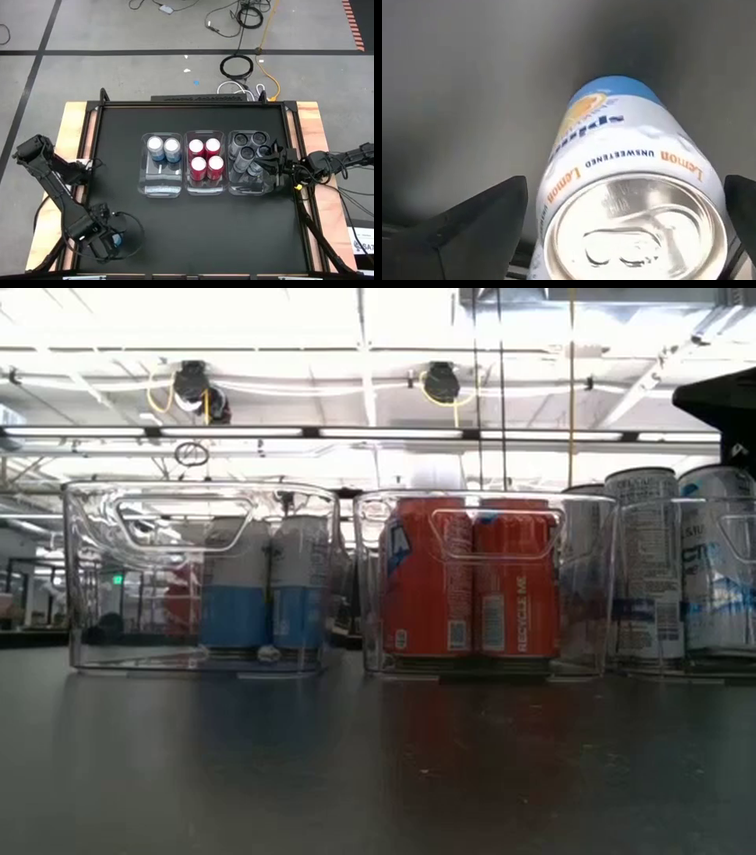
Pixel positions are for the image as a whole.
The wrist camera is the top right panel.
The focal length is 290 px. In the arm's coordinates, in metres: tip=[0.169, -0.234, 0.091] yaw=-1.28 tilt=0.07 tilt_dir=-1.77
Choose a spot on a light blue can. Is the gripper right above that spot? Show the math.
Light blue can: pixel (617, 198)
Going straight down, the gripper lands at: (624, 189)
Offset right in the picture ≈ -0.005 m
Offset up in the picture ≈ 0.010 m (measured parallel to the ground, though from here the point appears below the landing spot)
Picture right, in the arm's axes = (cos(yaw), sin(yaw)) = (cos(-1.28), sin(-1.28)) = (0.287, -0.958)
Picture up, in the arm's axes = (-sin(yaw), cos(yaw)) = (0.958, 0.287)
Move = offset right × picture right + offset up × picture up = -0.005 × (0.287, -0.958) + 0.010 × (0.958, 0.287) = (0.008, 0.008) m
Target = tip + move = (0.169, -0.234) + (0.008, 0.008) = (0.177, -0.226) m
Length of the move = √(0.008² + 0.008²) = 0.011 m
Lined up (within 0.02 m)? 0.011 < 0.02, so yes
